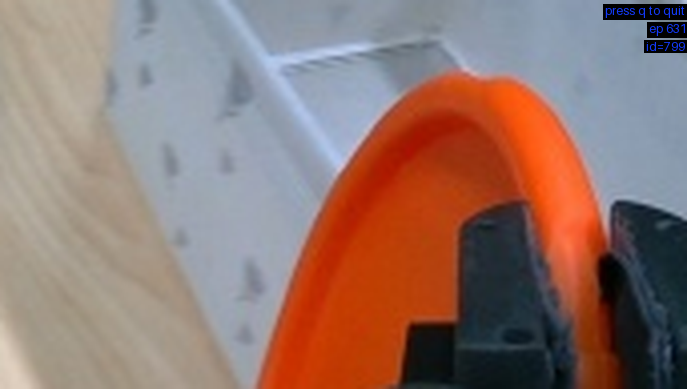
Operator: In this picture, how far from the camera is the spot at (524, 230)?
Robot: 11.2 cm
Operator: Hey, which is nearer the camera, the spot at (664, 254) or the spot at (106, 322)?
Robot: the spot at (664, 254)
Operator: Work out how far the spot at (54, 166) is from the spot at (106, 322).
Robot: 11.0 cm
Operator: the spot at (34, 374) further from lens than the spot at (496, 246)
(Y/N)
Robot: Y
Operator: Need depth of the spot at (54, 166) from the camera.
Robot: 54.4 cm
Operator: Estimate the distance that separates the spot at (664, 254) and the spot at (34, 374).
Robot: 41.9 cm
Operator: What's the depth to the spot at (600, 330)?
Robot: 9.5 cm
